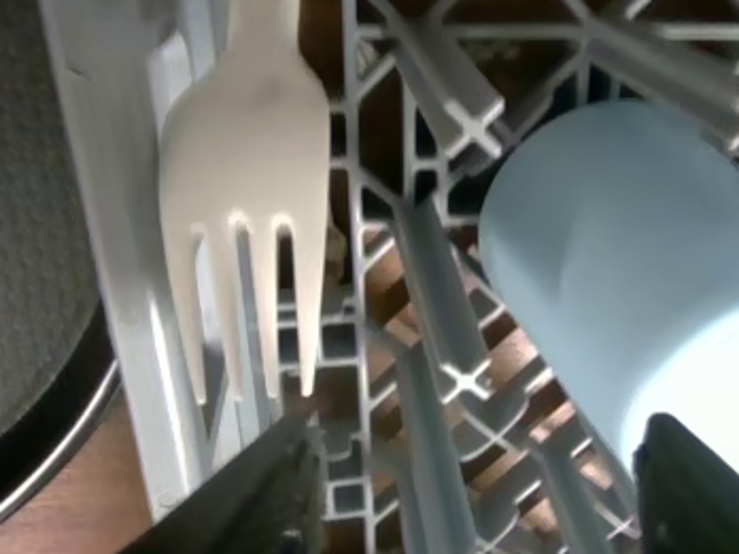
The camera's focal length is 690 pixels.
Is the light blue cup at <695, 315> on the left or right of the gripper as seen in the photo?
right
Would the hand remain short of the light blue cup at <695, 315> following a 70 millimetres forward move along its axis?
No.
